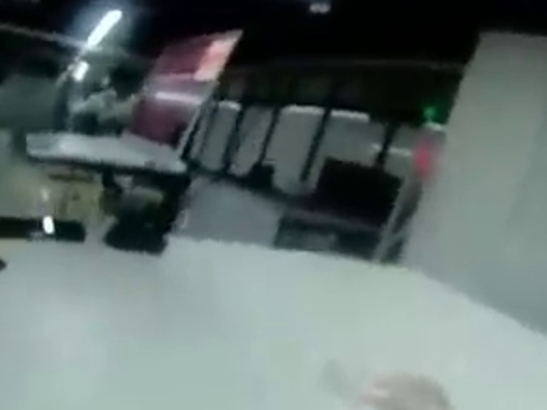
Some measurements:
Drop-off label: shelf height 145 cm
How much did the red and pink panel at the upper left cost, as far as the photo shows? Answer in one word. Unknown
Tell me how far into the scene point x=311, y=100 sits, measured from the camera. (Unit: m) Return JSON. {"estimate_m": 4.55}
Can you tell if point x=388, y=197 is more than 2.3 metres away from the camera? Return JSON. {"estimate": true}
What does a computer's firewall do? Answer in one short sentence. It filters network traffic to block unwanted connections.
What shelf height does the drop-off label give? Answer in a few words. 145 cm
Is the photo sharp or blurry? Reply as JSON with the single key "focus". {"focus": "blurry"}
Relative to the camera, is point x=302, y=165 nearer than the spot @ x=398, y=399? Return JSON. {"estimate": false}
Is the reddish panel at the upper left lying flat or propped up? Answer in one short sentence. It is propped up at an angle.
